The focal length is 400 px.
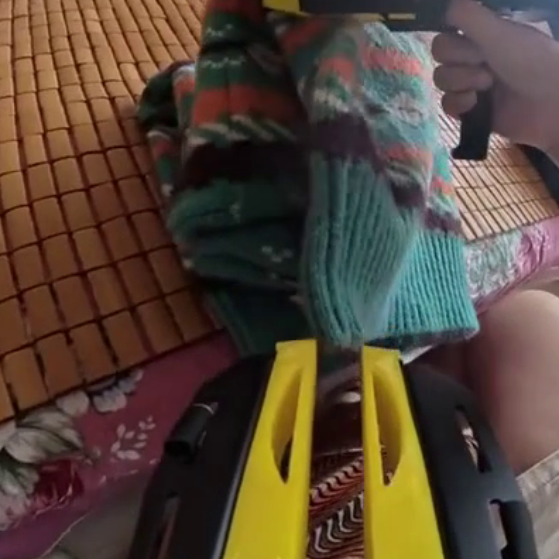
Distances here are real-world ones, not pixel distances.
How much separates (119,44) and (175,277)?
0.539 m

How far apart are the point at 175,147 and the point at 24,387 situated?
1.163 feet

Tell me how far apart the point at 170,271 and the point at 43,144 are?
0.912ft

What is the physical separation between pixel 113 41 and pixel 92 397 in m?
0.668

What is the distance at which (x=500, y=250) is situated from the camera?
754 mm

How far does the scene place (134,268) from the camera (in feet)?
1.491

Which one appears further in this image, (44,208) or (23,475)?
(44,208)

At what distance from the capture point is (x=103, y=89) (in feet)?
1.964

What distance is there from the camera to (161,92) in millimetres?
570

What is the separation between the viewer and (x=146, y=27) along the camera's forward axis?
0.741 m

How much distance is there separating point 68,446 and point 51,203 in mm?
287

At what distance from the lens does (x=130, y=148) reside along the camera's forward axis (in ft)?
1.804

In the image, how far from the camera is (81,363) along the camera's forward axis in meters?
0.381

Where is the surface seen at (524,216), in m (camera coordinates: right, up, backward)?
(0.596, 0.175, -0.863)

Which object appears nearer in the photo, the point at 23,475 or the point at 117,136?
the point at 23,475

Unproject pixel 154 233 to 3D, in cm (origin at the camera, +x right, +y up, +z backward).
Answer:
(-15.5, 5.9, -48.7)

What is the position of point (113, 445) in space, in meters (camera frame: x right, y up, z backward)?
(-0.179, -0.164, -0.377)

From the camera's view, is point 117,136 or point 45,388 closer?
point 45,388

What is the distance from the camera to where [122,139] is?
21.77 inches

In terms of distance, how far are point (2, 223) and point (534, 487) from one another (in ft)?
2.389

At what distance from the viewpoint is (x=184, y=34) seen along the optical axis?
2.517 feet
